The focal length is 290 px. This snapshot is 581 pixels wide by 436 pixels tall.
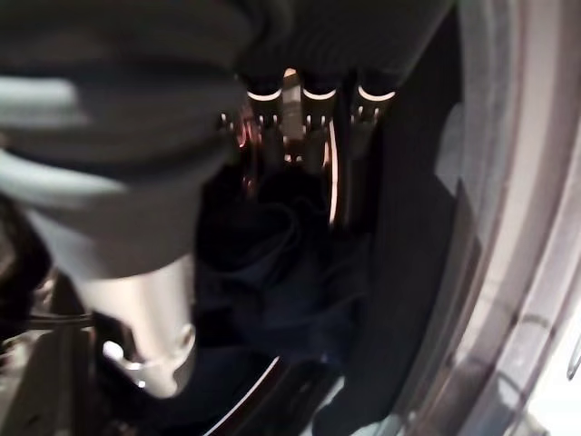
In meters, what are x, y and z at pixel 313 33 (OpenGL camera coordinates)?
(0.008, 0.044, -0.064)

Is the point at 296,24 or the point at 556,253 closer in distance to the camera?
the point at 296,24

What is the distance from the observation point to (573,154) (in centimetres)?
13.4

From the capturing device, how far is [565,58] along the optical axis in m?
0.114

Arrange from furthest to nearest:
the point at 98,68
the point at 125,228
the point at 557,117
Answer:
the point at 557,117, the point at 125,228, the point at 98,68

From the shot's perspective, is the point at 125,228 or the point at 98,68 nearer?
the point at 98,68

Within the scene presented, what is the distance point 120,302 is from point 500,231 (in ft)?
0.573

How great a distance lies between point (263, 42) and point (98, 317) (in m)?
0.089

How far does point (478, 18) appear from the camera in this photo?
4.11 inches

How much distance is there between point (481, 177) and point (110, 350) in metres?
0.175

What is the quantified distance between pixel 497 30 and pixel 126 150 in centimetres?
13.7

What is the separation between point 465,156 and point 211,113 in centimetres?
13.0

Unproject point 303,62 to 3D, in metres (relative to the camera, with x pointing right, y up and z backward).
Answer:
(0.007, 0.043, -0.073)

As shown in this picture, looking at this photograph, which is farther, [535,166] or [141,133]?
[535,166]

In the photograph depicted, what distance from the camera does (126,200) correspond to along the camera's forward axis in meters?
0.062

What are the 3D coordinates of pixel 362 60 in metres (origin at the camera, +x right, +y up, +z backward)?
(0.022, 0.044, -0.073)

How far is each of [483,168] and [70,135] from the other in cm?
16.2

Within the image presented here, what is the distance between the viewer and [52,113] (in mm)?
48

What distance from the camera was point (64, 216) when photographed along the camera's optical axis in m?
0.062

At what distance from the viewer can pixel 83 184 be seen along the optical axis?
0.058 m

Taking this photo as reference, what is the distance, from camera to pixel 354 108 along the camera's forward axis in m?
0.128

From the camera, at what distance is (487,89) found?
121 mm

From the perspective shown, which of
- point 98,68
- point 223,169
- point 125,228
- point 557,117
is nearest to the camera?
point 98,68
